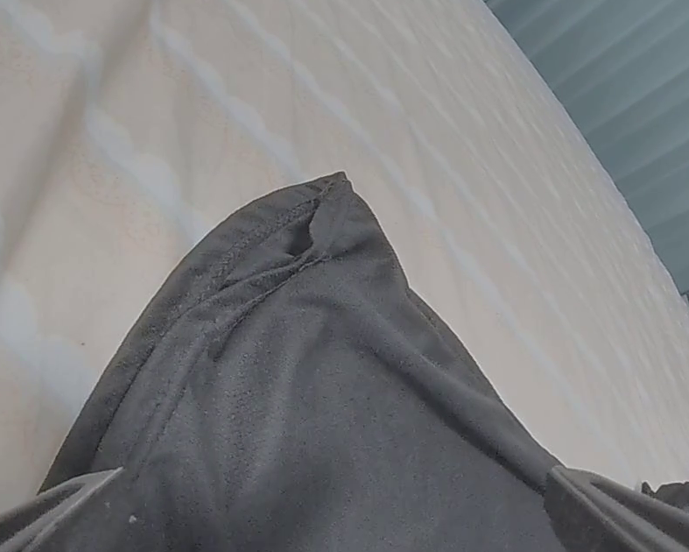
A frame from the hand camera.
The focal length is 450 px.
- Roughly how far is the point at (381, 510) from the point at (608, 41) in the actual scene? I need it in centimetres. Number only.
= 143.2
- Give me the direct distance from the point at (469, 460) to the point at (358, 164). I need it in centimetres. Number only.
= 18.1
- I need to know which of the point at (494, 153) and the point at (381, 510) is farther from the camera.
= point at (494, 153)
